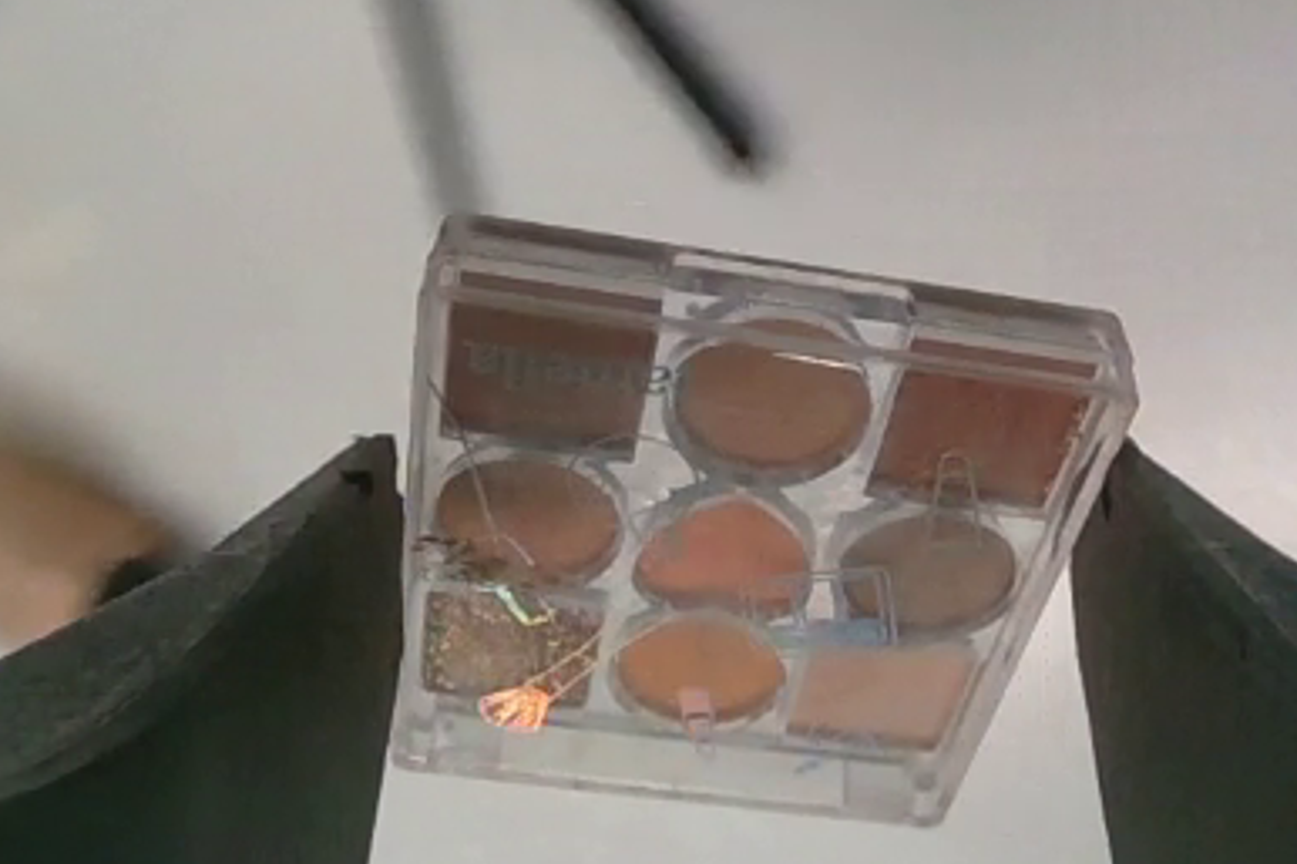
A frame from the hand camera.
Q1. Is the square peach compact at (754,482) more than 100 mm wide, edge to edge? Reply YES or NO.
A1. NO

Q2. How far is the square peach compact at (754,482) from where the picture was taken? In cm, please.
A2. 12.7

